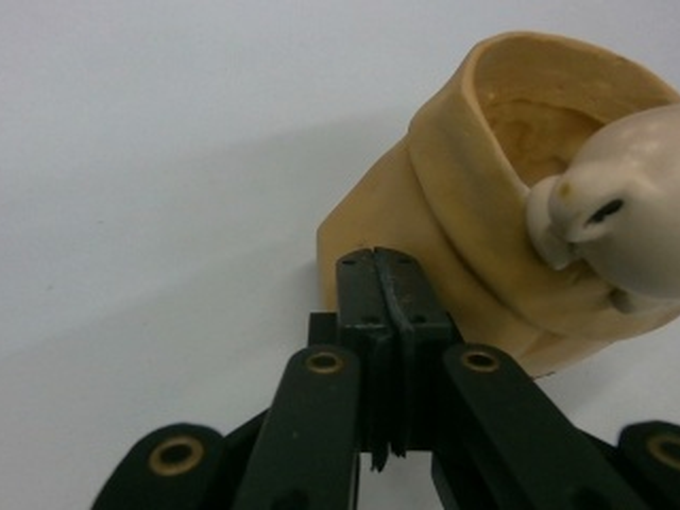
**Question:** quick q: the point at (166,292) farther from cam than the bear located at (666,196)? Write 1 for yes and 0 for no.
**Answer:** 1

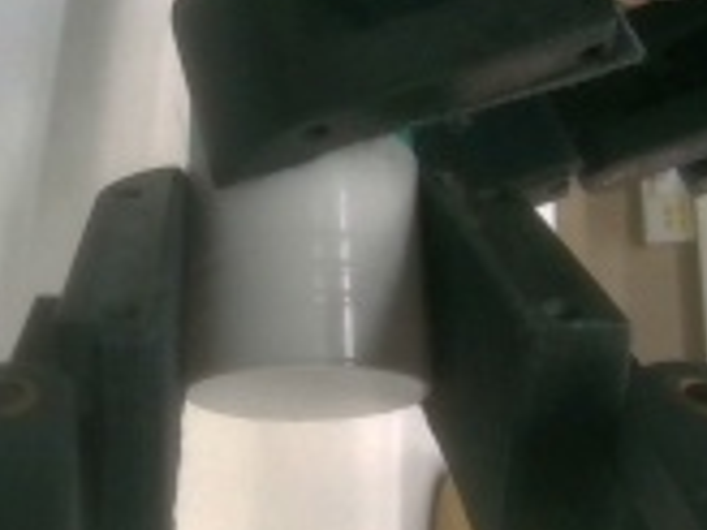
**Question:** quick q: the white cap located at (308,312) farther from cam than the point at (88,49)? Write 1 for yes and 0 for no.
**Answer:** 0

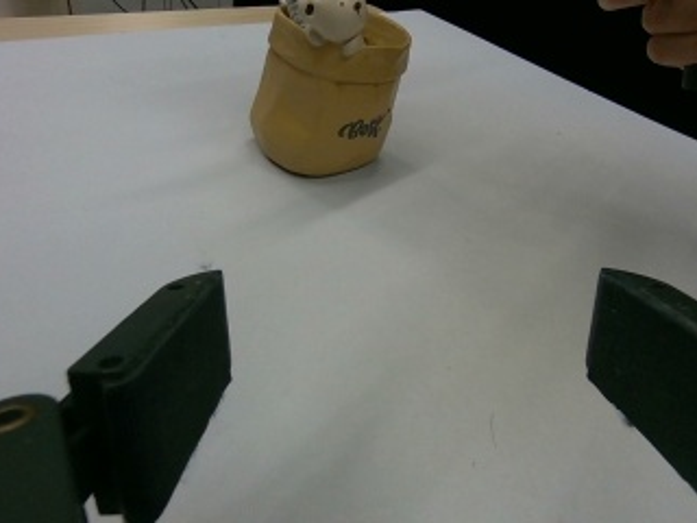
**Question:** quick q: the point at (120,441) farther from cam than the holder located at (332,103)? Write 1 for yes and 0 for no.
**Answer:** 0

